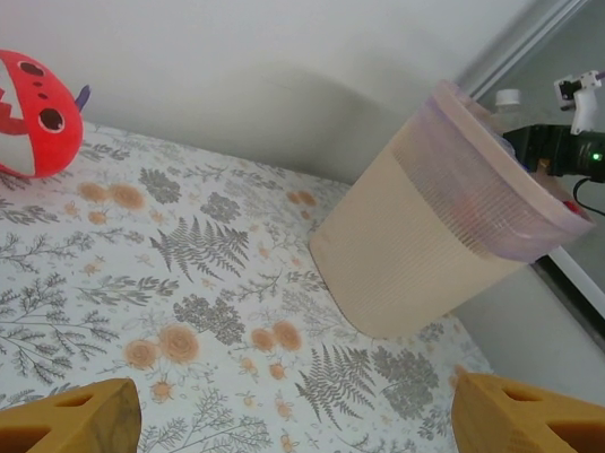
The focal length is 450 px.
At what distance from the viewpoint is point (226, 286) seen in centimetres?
52.4

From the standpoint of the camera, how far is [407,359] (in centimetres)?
66.2

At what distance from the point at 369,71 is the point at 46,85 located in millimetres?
561

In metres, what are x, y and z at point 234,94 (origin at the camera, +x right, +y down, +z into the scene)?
(-0.108, -0.211, 0.708)

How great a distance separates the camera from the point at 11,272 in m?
0.37

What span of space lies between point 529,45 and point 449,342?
1.959ft

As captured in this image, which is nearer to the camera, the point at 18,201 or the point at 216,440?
the point at 216,440

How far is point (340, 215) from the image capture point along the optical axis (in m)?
0.65

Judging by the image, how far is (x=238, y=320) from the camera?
49.9 cm

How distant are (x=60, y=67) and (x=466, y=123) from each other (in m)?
0.49

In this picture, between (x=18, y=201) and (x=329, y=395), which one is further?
(x=329, y=395)

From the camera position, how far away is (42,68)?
1.391 ft

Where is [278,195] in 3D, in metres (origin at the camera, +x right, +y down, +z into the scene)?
(-0.040, -0.051, 0.746)

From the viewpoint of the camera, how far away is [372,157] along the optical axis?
1.04 meters

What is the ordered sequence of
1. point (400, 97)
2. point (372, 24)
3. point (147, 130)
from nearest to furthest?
point (147, 130) → point (372, 24) → point (400, 97)

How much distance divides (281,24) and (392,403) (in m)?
0.55

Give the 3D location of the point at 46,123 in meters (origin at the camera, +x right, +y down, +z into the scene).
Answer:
(-0.234, -0.094, 0.398)

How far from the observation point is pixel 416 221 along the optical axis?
550mm

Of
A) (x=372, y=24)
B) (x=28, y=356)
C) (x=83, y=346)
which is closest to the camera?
(x=28, y=356)

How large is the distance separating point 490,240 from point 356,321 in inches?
8.49

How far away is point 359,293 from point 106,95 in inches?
17.32

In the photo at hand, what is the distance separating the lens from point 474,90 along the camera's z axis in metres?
0.94

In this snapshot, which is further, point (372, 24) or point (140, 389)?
point (372, 24)
